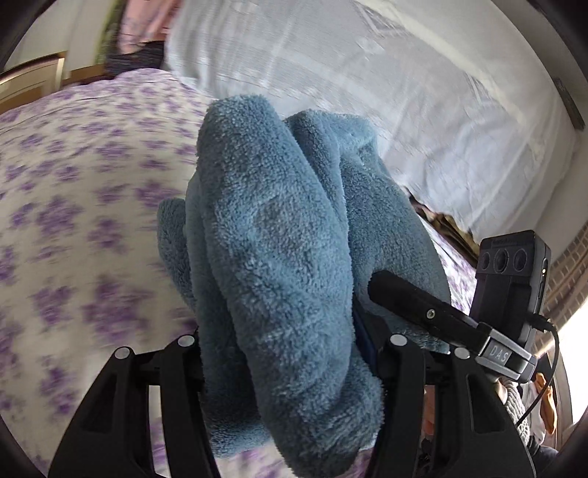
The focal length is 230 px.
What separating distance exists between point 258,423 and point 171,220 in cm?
12.2

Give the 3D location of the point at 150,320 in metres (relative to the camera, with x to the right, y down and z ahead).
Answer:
(-0.126, 0.071, 0.165)

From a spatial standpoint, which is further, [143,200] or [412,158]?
[412,158]

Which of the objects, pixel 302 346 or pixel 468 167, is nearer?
pixel 302 346

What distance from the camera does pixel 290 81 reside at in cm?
61.9

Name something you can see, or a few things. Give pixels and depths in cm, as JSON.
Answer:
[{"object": "fluffy blue fleece garment", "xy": [279, 257], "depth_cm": 7.0}]

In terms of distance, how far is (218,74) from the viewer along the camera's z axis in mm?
628

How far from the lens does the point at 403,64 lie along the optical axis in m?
0.504

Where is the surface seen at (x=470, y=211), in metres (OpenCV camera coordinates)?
(0.693, -0.115, 0.665)

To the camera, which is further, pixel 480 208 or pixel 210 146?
pixel 480 208

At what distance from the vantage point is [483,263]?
15.4 centimetres

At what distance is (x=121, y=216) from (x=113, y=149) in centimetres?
17.7

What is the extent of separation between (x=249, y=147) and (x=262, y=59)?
2.546ft

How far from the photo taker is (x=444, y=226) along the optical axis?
771mm

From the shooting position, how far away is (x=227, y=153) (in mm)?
70

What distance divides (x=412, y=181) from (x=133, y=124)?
0.866m

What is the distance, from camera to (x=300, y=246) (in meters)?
0.073

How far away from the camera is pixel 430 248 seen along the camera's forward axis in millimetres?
124
